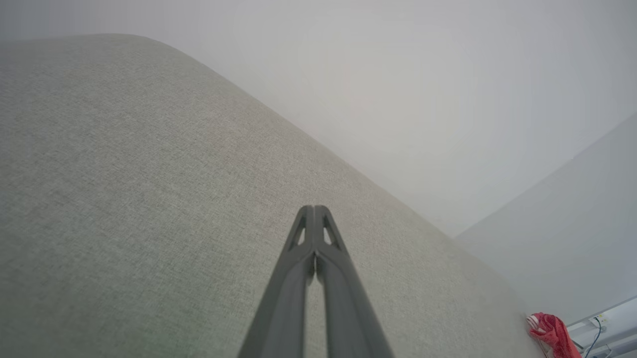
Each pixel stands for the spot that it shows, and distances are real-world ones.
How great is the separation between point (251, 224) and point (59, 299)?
0.399ft

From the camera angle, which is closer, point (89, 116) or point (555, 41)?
point (89, 116)

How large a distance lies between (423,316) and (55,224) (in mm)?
314

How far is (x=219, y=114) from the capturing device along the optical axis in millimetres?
295

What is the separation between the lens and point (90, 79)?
0.749 ft

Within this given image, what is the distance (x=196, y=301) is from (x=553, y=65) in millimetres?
710

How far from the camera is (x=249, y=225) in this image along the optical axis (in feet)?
0.683

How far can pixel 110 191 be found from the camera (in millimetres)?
168

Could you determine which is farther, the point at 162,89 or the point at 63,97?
the point at 162,89

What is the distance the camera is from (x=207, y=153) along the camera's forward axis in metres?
0.238

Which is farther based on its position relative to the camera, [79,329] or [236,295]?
[236,295]

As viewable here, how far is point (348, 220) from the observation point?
0.926ft

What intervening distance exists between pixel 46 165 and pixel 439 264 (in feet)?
1.357

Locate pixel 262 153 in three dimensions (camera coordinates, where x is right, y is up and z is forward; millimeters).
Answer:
(-64, 22, 282)

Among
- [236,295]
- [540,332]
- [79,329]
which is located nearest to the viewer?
[79,329]

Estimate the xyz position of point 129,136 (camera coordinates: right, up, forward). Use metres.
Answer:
(-0.160, 0.030, 0.205)

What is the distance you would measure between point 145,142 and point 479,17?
57.5cm

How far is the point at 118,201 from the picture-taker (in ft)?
0.545

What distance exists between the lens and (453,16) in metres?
0.445

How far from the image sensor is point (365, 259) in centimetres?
25.5

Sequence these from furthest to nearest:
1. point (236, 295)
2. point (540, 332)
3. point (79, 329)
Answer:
point (540, 332) → point (236, 295) → point (79, 329)

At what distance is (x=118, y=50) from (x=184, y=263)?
0.927ft

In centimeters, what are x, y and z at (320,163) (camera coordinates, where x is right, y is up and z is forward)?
(0.4, 1.2, 33.7)
